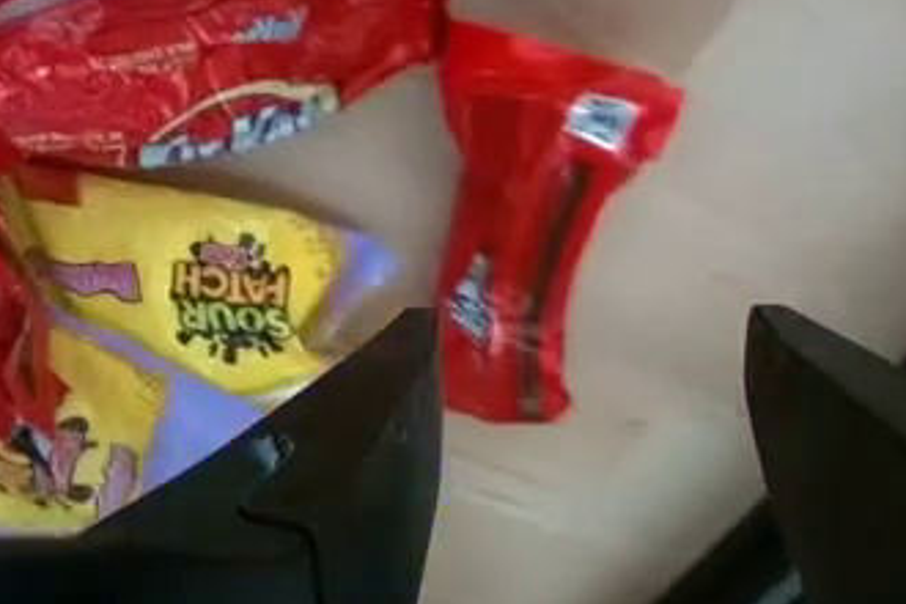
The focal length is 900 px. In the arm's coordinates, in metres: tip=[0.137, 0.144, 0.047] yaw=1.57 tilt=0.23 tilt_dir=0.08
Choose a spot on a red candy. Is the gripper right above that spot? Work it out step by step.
Red candy: at (536, 223)
Going straight down, the gripper lands at: (598, 190)
Offset right in the picture ≈ -0.010 m
Offset up in the picture ≈ -0.005 m
Picture right, in the arm's axes = (cos(yaw), sin(yaw)) = (cos(1.57), sin(1.57)) = (0.001, 1.000)
Picture up, in the arm's axes = (-sin(yaw), cos(yaw)) = (-1.000, 0.001)
Move = offset right · picture right + offset up · picture up = -0.010 · (0.001, 1.000) + (-0.005) · (-1.000, 0.001) = (0.005, -0.010) m
Goal = tip + move = (0.137, 0.144) + (0.005, -0.010) = (0.142, 0.134) m
Length of the move = √(0.005² + (-0.010)²) = 0.011 m
Lined up (within 0.02 m)? 0.011 < 0.02, so yes
